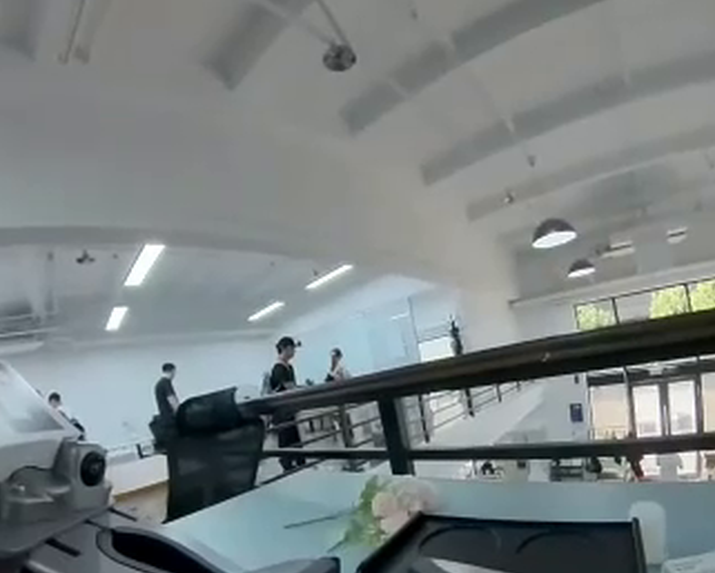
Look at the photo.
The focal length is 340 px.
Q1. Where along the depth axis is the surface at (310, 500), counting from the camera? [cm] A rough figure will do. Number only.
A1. 64

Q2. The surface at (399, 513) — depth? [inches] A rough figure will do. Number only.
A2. 16

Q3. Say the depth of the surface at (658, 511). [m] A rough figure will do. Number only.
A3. 0.22

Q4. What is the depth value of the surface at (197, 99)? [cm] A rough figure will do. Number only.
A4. 262

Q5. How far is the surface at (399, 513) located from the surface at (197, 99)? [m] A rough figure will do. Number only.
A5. 3.20

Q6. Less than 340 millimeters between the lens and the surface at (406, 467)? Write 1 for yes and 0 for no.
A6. 0

